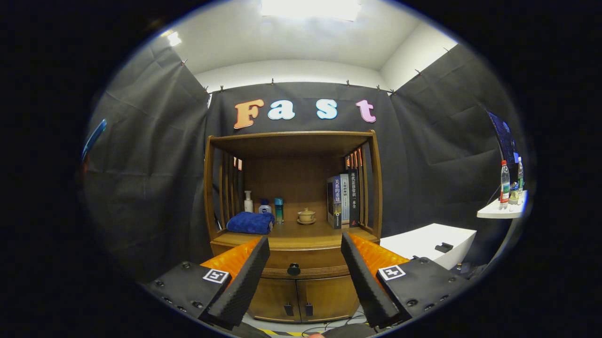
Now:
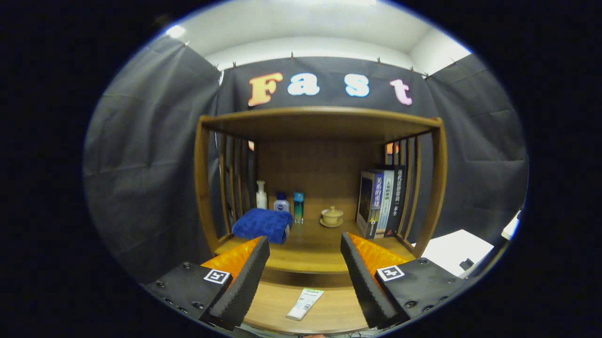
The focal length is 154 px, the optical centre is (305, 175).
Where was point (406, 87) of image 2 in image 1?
[371, 106]
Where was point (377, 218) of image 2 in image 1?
[340, 211]
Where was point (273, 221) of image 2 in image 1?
[259, 218]
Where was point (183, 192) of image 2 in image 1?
[177, 203]
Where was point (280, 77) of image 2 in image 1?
[262, 103]
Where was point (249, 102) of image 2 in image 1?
[235, 125]
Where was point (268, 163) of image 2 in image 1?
[253, 176]
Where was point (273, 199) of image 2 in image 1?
[258, 205]
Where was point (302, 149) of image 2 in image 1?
[280, 164]
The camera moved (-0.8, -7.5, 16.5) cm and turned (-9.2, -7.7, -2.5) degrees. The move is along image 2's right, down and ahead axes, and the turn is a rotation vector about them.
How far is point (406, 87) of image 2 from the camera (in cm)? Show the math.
Match in image 1: (371, 106)
Lens distortion: too large to triangulate
Depth ~ 87.8 cm
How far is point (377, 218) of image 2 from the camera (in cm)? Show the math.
Match in image 1: (340, 211)
Lens distortion: too large to triangulate
Depth ~ 42.5 cm
